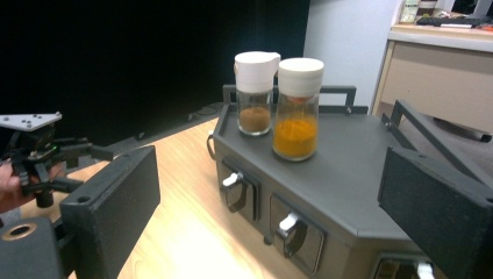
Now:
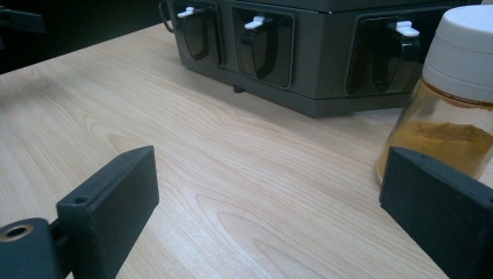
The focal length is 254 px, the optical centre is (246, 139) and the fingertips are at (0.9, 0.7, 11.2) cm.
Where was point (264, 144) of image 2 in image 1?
out of view
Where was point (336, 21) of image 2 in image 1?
[360, 255]
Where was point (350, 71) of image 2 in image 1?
out of view
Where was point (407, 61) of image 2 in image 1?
out of view
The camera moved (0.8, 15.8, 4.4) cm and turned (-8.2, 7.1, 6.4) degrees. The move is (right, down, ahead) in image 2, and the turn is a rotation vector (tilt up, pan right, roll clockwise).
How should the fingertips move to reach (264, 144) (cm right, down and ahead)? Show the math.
Same point in image 1: out of view, so can't triangulate
Depth by eye ≈ 25.7 cm
Right of the camera = (x - centre x) · depth / focal length = (264 - 246) · 25.7 / 254 = 1.8 cm
Down from the camera = (y - centre y) · depth / focal length = (144 - 139) · 25.7 / 254 = 0.5 cm
Offset = (right, down, depth) - fingertips = (1.8, 0.5, 25.7) - (0.9, 0.7, 11.2) = (0.9, -0.2, 14.5) cm
Between the fingers? no
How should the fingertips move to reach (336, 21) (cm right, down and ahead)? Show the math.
Same point in image 1: (360, 255)
Lens distortion: small
With the camera's turn undone = (360, 255) rotated by (8.2, -7.1, -6.4) degrees = (329, 199)
Parallax in y = 199 - 21 = 178 px
Pixels from centre = 199 - 139 = 60 px
Depth = (focal length · move down - pixels from centre · move ahead) / parallax = (254 · 15.8 - 60 · 4.4) / 178 = (4013.2 - 264) / 178 = 3749.2 / 178 = 21.1 cm
Right of the camera ≈ 7.6 cm
Down from the camera ≈ -9.9 cm
Offset = (right, down, depth) - fingertips = (7.6, -9.9, 21.1) - (0.9, 0.7, 11.2) = (6.7, -10.6, 9.9) cm
Between the fingers? no
